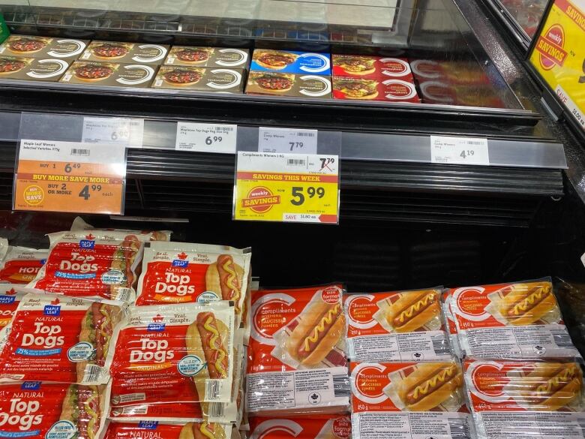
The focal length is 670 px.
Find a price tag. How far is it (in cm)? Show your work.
Position in the image: (70, 176)
Edges: (14, 176), (124, 178)
Size in pixels = √((124 - 14)² + (178 - 176)²) = 110 px
Real size ≈ 16.2 cm
Depth = focal length × real size / size in pixels = 670 × 16.2 / 110 = 98.7 cm
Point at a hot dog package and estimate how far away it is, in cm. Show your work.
Position in the image: (297, 351)
Edges: (294, 411), (300, 288)
Size in pixels = √((300 - 294)² + (411 - 288)²) = 123 px
Real size ≈ 20.8 cm
Depth = focal length × real size / size in pixels = 670 × 20.8 / 123 = 113.3 cm
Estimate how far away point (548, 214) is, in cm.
109.4
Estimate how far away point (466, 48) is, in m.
1.352
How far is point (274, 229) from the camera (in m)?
1.195
